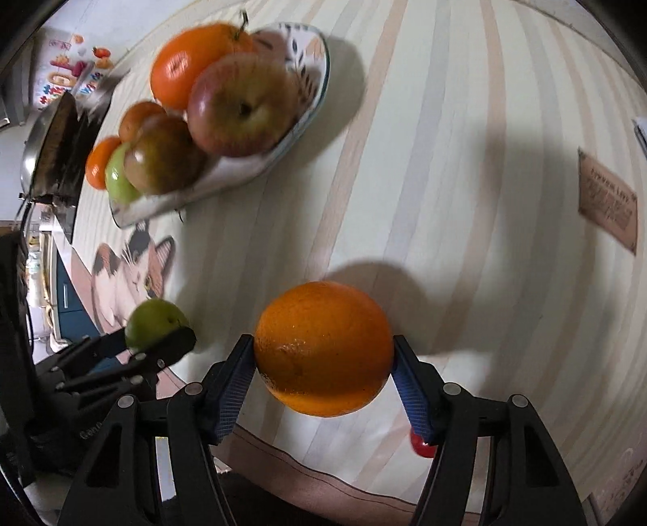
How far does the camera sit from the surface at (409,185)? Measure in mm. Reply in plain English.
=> The surface at (409,185) sits 123mm from the camera.
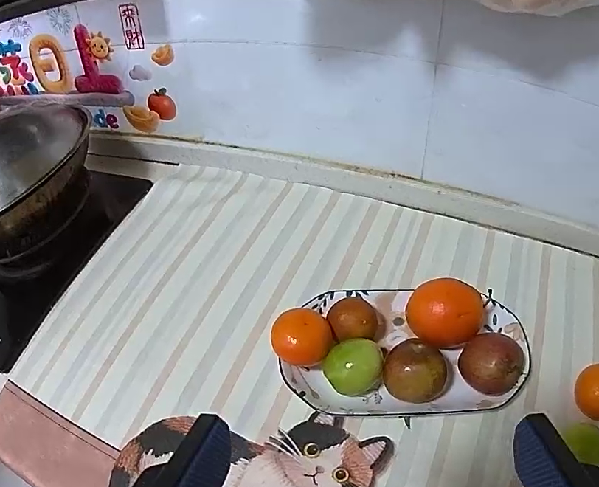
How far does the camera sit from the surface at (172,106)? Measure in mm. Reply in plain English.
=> The surface at (172,106) sits 731mm from the camera.
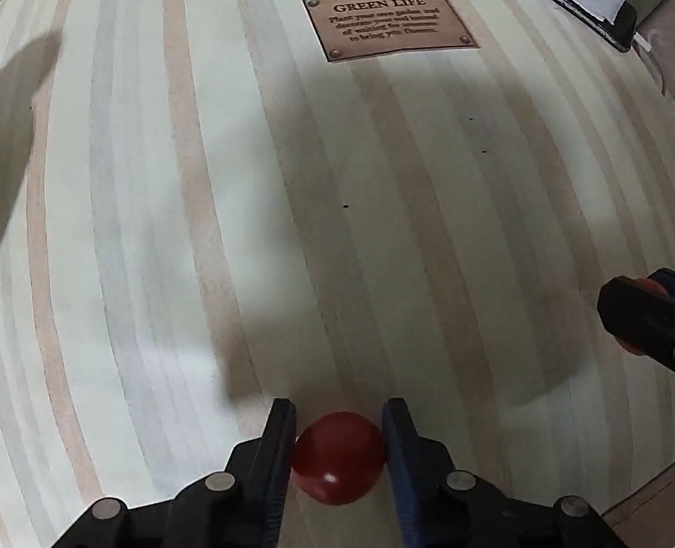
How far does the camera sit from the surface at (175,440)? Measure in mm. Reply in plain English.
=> The surface at (175,440) sits 118mm from the camera.
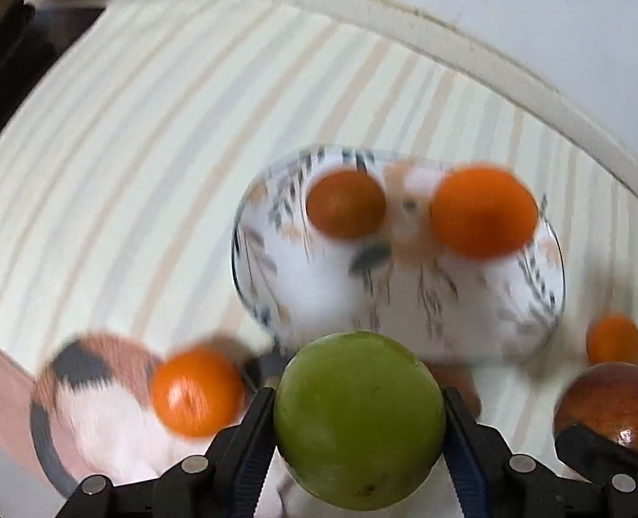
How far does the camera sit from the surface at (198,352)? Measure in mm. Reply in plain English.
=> The surface at (198,352) sits 213mm from the camera.
